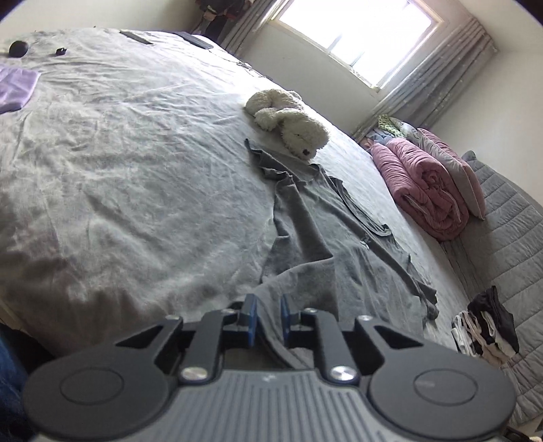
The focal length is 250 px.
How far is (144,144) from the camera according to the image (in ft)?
1.051

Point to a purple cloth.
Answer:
(17, 88)

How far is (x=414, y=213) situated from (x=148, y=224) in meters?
1.256

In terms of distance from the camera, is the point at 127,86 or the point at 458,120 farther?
the point at 458,120

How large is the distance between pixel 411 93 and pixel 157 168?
271.5 centimetres

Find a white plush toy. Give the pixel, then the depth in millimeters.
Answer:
(292, 119), 614 millimeters

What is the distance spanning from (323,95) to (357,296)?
253.8 cm

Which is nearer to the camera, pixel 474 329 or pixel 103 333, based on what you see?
pixel 103 333

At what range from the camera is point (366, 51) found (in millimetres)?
2056

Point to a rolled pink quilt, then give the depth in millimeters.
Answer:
[424,184], 1088 millimeters

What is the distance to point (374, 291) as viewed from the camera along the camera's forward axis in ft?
1.441

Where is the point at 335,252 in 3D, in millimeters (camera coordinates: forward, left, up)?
(428, -116, -21)

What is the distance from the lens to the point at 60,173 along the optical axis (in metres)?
0.204

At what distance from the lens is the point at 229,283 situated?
261 mm

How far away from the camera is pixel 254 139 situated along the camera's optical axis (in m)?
0.563

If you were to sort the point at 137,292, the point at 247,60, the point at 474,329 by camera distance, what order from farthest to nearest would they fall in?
the point at 247,60 → the point at 474,329 → the point at 137,292

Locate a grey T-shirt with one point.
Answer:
(322,238)

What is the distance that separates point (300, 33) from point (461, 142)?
192.3cm

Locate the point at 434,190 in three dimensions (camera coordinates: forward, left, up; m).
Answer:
(1.084, -0.851, 0.253)

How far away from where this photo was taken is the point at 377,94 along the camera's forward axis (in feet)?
7.211

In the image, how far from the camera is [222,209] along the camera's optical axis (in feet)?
1.077
